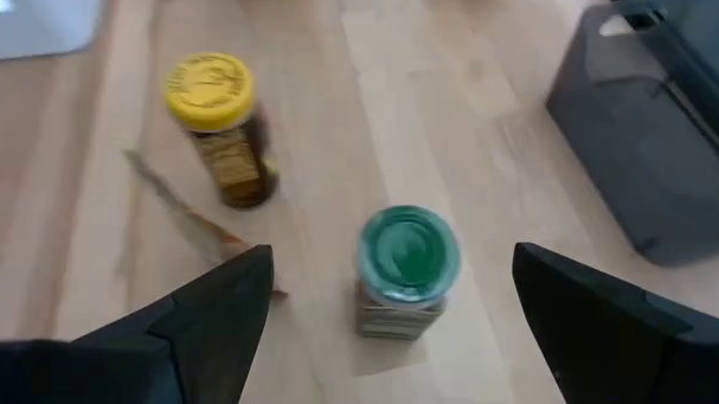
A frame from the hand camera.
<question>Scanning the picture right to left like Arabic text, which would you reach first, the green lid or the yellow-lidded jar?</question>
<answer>the green lid</answer>
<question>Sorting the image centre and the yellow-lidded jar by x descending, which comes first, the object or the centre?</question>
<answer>the centre</answer>
